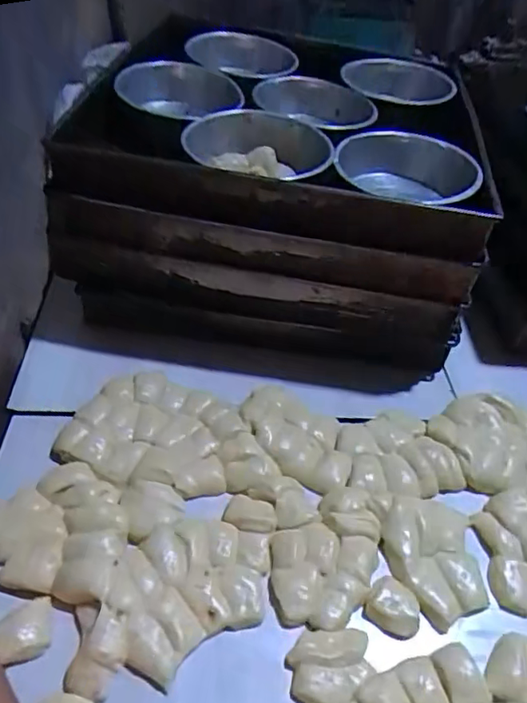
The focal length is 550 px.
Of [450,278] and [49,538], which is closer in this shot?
[49,538]

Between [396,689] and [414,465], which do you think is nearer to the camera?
[396,689]

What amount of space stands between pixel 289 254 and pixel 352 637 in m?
0.35

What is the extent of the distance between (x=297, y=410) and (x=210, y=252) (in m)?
0.19

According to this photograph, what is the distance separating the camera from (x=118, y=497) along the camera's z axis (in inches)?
19.32

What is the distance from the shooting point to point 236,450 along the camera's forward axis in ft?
1.77

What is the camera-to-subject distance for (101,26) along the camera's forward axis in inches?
79.37

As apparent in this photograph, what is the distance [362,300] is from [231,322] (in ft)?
0.50

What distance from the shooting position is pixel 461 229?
0.53m

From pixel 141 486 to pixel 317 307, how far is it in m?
0.26

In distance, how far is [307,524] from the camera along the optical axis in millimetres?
490

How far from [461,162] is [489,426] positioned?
294 millimetres

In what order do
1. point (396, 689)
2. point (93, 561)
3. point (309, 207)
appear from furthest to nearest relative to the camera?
point (309, 207)
point (93, 561)
point (396, 689)

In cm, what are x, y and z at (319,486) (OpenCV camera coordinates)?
(5.4, 12.9, 52.5)

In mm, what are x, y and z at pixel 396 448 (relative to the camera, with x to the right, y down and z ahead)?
(137, 100, 563)

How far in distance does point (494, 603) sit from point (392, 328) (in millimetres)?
292

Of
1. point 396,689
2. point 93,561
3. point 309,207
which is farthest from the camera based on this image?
point 309,207

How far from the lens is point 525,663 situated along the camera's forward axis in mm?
424

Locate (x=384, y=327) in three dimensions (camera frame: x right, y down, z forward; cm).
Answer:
(13.7, -2.8, 61.9)

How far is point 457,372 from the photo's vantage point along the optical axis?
67.6cm

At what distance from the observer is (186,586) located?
441 mm

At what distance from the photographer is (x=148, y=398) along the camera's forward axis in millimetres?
575

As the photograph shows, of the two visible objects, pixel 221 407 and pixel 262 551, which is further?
pixel 221 407
